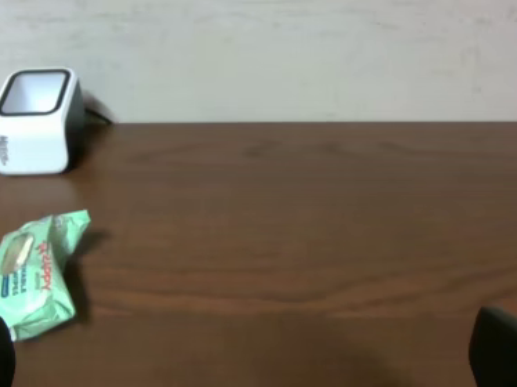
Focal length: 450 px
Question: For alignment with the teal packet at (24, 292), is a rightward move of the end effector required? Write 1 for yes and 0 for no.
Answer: 0

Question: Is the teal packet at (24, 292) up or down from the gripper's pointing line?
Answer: Down

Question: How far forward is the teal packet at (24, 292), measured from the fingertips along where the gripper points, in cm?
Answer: Around 16.5 centimetres

